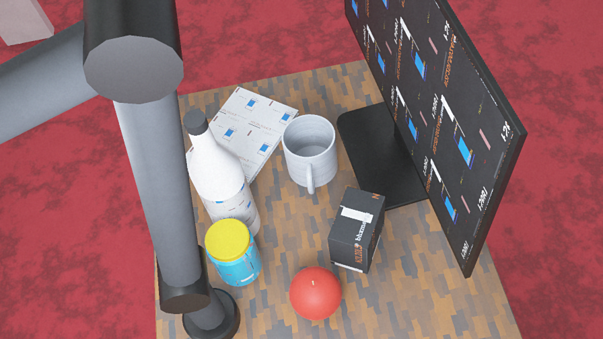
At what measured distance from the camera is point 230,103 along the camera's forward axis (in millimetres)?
1124

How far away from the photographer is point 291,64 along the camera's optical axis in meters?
2.062

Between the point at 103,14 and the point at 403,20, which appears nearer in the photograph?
the point at 103,14

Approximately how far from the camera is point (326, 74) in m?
1.152

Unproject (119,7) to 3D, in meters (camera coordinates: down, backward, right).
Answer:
(-0.106, -0.375, -0.119)

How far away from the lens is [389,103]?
96.4 cm

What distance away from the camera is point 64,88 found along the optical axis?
0.401 meters

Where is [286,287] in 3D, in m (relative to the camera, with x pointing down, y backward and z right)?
(0.190, -0.923, -0.024)

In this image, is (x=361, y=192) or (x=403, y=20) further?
(x=361, y=192)

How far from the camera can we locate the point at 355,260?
89.0cm

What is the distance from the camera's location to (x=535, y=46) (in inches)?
78.62

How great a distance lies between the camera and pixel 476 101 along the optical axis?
598 millimetres

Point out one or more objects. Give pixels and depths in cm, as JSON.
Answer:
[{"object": "monitor", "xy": [431, 120], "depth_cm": 76.4}, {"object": "jar", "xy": [233, 251], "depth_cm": 84.3}, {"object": "bottle", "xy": [219, 175], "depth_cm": 80.6}, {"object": "box", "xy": [357, 229], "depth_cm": 85.9}]

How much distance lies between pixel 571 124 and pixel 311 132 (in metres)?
1.149

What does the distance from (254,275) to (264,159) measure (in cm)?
22.9

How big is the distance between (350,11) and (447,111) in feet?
1.435

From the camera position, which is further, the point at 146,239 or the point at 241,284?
the point at 146,239

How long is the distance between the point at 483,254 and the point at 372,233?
20.1 centimetres
